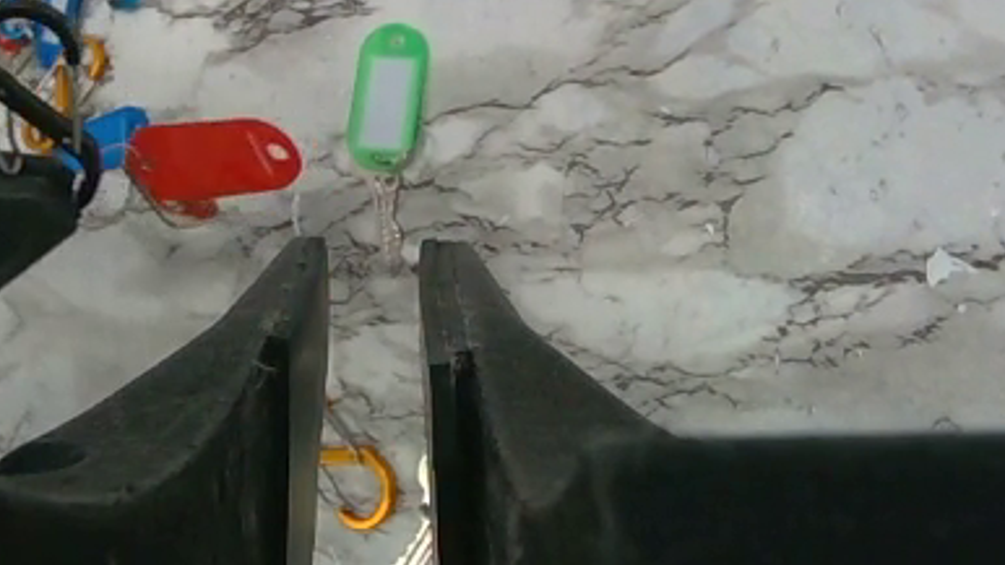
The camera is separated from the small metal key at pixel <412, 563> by 0.30 metres.
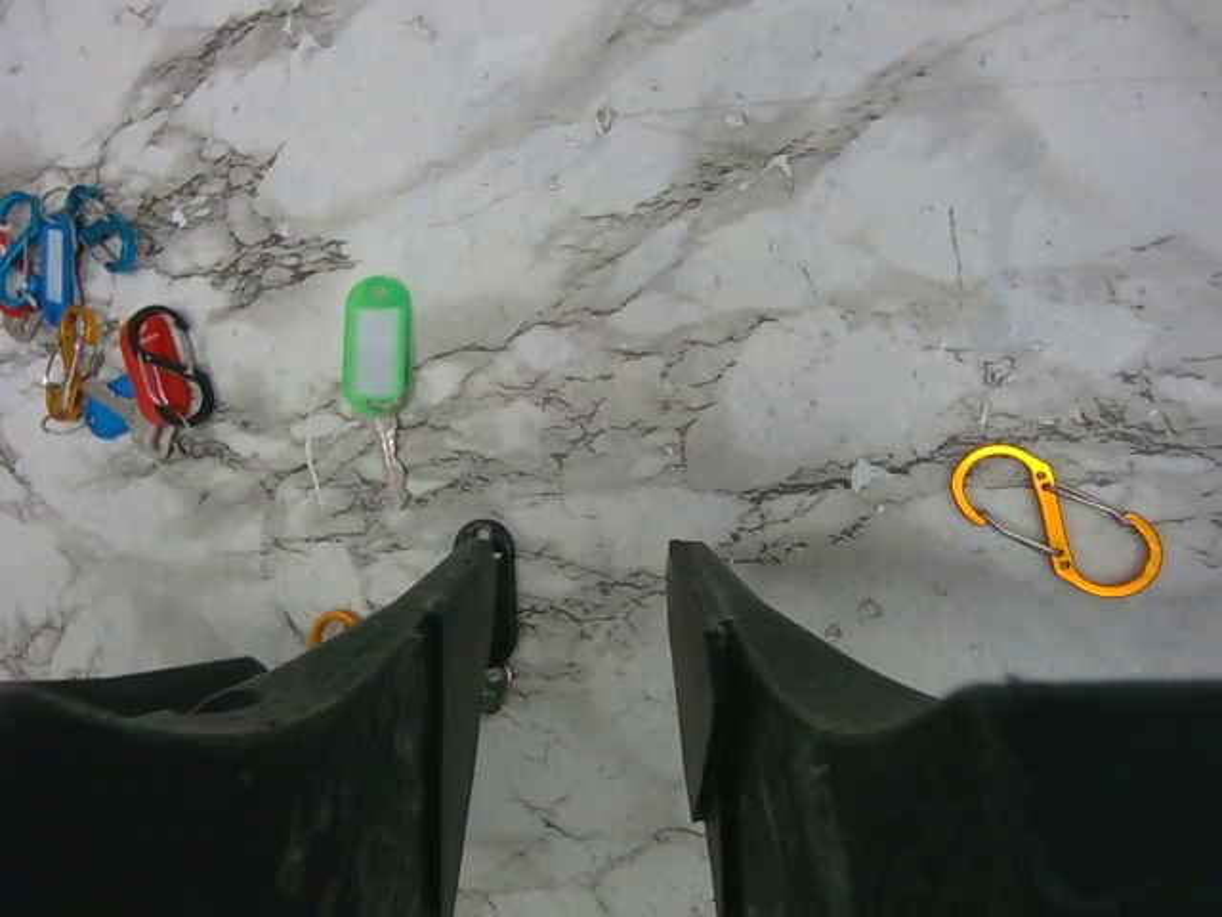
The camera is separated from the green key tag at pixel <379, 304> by 0.26 metres.
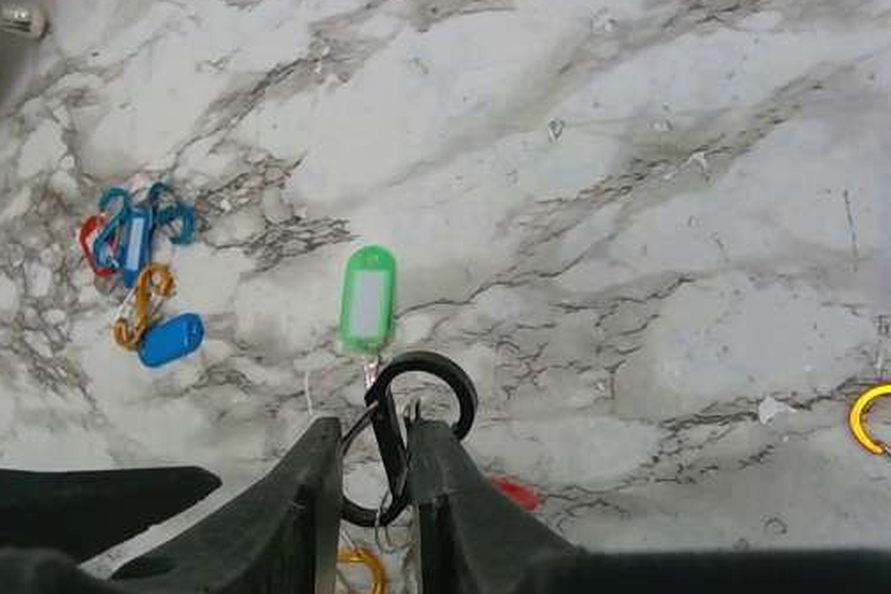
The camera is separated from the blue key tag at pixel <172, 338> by 0.38 metres.
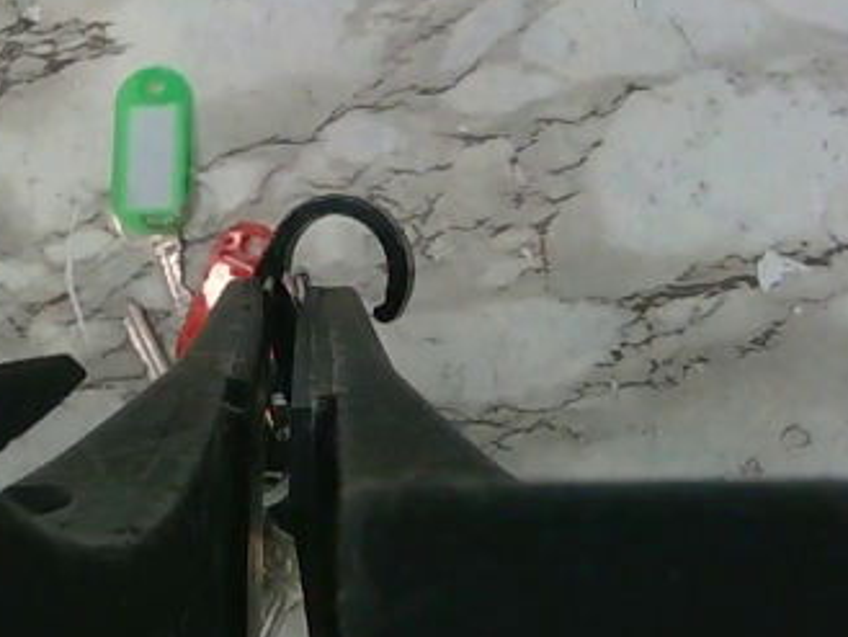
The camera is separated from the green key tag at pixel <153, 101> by 0.29 metres.
